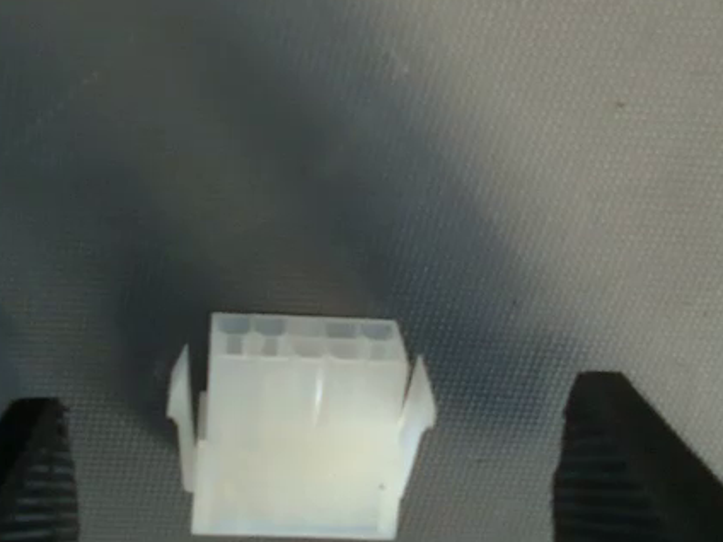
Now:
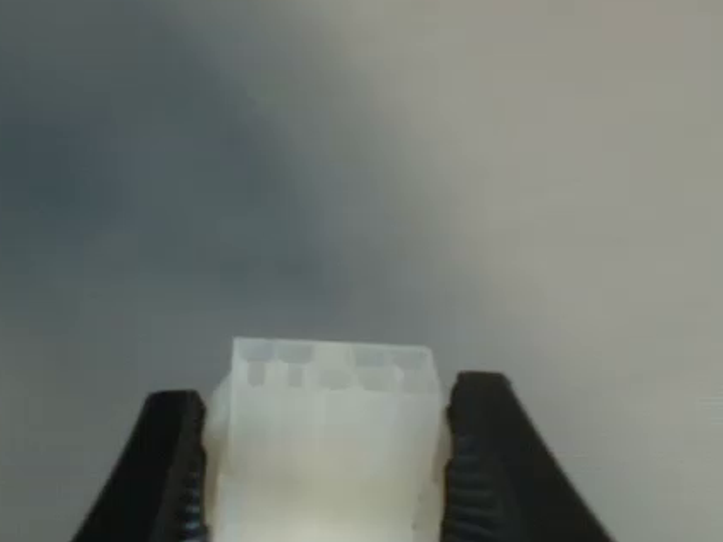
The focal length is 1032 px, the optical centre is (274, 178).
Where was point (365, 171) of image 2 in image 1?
[632, 89]
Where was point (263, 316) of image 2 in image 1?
[483, 263]
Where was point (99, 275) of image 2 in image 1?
[295, 205]
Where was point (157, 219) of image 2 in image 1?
[371, 138]
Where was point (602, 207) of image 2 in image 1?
out of view
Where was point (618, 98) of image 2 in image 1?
out of view
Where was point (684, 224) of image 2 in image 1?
out of view
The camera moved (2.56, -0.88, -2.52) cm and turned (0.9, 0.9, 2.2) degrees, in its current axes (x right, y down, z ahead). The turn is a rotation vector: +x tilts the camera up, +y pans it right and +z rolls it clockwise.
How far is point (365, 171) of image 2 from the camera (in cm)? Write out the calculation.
Match in image 1: (632, 89)
Lens distortion: small
Without the rotation = (632, 89) rotated by (-0.9, -0.9, -2.2) degrees = (610, 92)
Disparity in x = 610 - 365 = 245 px
Pixels from centre = 610 - 274 = 336 px
Depth = (focal length · move right - pixels from centre · move ahead) / disparity = (1032 · 2.56 - 336 · (-2.52)) / 245 = (2641.92 - (-846.72)) / 245 = 3488.64 / 245 = 14.2 cm
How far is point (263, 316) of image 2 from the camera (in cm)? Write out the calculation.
Match in image 1: (483, 263)
Lens distortion: small
Without the rotation = (483, 263) rotated by (-0.9, -0.9, -2.2) degrees = (470, 271)
Disparity in x = 470 - 263 = 207 px
Pixels from centre = 470 - 274 = 196 px
Depth = (focal length · move right - pixels from centre · move ahead) / disparity = (1032 · 2.56 - 196 · (-2.52)) / 207 = (2641.92 - (-493.92)) / 207 = 3135.84 / 207 = 15.1 cm
